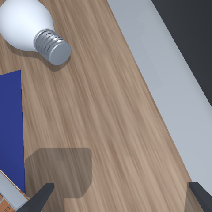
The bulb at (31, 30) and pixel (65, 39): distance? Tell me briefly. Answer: They're about 5 cm apart.
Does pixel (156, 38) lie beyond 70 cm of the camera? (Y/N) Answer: Y
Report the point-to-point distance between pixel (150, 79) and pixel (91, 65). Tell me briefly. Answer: About 98 cm.
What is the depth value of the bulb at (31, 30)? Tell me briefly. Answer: Estimated at 20 cm.
